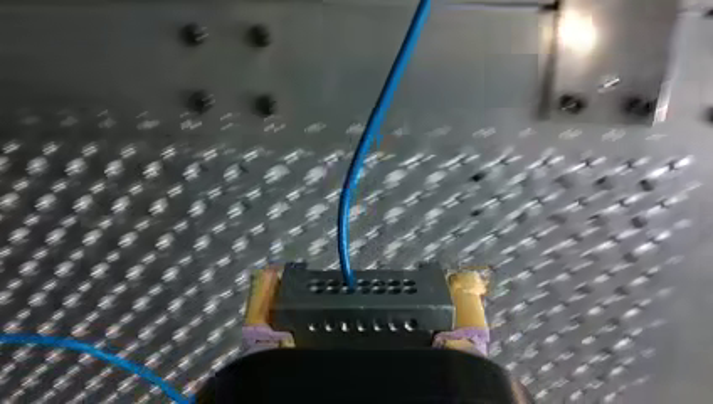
From where the camera sits, does pixel 180,288 lie nearer than pixel 475,90?
A. Yes
B. No
B

Please determine how far apart pixel 180,288 and pixel 115,143 are.
A. 0.084 meters
B. 0.055 meters
A

Determine the distance from pixel 475,90 to pixel 461,106.
0.009 meters

